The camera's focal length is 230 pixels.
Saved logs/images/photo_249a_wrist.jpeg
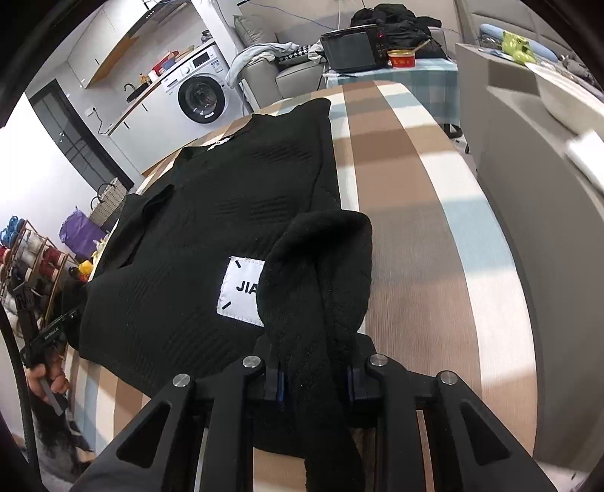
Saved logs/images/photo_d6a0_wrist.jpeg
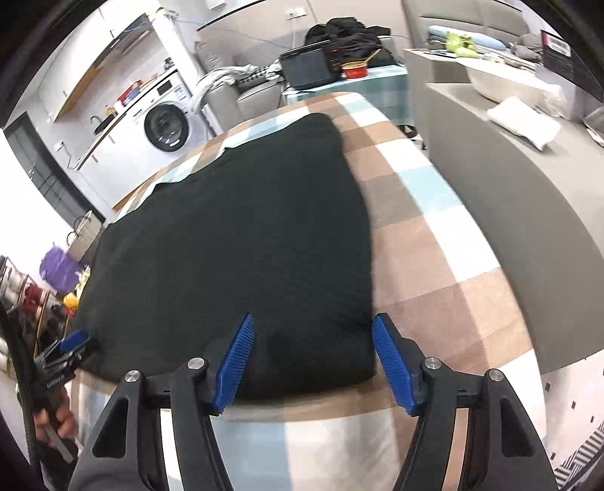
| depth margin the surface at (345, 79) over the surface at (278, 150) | 59.3 centimeters |
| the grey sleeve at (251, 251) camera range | 21.4 centimeters |
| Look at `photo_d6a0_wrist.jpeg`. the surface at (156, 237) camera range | 29.7 centimeters |
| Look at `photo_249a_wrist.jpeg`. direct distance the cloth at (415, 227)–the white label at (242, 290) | 14.1 centimeters |
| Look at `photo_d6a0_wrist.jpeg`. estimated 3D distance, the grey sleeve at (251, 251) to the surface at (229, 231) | 5.1 centimeters |
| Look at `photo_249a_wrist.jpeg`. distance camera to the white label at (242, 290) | 16.6 centimeters |
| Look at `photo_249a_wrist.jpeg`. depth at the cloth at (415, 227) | 16.6 centimeters |
